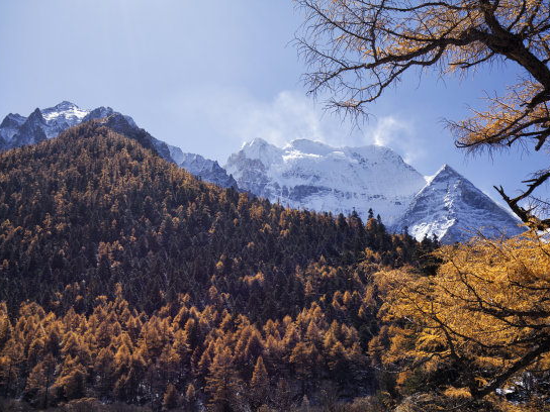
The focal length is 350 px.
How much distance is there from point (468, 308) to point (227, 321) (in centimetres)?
8024

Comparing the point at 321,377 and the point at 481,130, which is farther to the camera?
the point at 321,377

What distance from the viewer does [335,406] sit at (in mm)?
48763

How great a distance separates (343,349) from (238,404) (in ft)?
64.1

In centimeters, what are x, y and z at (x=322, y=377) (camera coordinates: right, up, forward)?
(839, -3048, 6208)

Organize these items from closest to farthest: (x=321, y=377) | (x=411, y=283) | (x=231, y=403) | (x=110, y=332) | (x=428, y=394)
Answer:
(x=411, y=283), (x=428, y=394), (x=231, y=403), (x=321, y=377), (x=110, y=332)

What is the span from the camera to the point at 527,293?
3.19 metres

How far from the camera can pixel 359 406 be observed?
5028 centimetres

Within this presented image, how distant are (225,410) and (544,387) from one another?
165 ft

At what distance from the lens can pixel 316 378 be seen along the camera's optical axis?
203 ft

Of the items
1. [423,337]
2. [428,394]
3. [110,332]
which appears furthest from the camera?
[110,332]

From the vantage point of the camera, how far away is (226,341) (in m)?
67.4

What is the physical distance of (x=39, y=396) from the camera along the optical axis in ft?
193

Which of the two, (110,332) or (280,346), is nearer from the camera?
(280,346)

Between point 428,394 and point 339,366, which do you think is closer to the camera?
point 428,394

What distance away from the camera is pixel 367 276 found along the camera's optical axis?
28.1 ft

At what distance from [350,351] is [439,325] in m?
63.0

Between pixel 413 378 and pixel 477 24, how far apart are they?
21.2 meters

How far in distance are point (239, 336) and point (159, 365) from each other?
15.6 m

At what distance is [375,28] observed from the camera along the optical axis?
3762 mm

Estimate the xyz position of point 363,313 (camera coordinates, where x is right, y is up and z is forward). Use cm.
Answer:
(1906, -2318, 7493)

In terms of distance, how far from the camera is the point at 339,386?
6024 cm

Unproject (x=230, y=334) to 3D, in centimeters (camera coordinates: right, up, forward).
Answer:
(-899, -2591, 7050)
